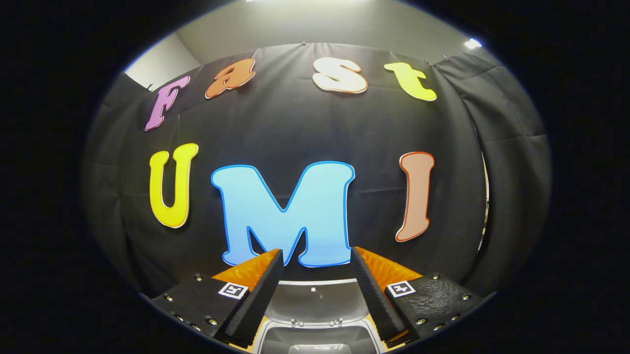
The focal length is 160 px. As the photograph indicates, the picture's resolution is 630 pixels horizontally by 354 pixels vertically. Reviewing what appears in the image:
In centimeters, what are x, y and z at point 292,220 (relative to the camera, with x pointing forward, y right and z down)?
(32.9, -5.1, 9.5)

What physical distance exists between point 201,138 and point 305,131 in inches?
12.31

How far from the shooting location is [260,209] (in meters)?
0.328

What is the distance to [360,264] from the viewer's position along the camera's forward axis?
10.8 cm

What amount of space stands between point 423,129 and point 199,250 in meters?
0.801

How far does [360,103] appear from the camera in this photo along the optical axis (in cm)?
38.4

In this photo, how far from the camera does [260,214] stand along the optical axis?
0.327 metres

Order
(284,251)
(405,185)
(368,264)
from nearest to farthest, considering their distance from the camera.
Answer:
(368,264) → (284,251) → (405,185)

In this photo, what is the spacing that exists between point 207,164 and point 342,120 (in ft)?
1.252

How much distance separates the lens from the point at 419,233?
36.3 cm

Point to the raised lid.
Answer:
(315, 297)

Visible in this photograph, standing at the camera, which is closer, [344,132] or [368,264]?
[368,264]

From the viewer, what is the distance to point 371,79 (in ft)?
1.333

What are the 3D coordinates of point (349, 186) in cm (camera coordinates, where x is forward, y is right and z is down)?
(35.3, 7.7, 1.3)

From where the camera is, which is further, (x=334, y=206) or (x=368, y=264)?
(x=334, y=206)

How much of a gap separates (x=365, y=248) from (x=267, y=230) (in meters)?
0.243

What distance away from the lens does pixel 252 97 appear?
37.7 cm

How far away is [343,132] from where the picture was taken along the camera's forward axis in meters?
0.368
